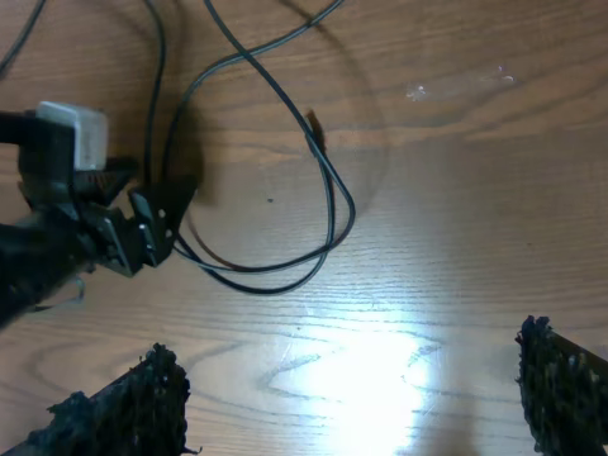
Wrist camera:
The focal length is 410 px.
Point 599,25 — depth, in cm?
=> 28.7 cm
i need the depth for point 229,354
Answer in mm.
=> 436 mm
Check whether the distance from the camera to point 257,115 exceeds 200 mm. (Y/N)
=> Y
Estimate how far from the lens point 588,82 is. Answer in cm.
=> 29.6 cm
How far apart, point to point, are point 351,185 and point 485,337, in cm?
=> 18.1 cm
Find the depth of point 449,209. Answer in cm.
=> 34.4 cm
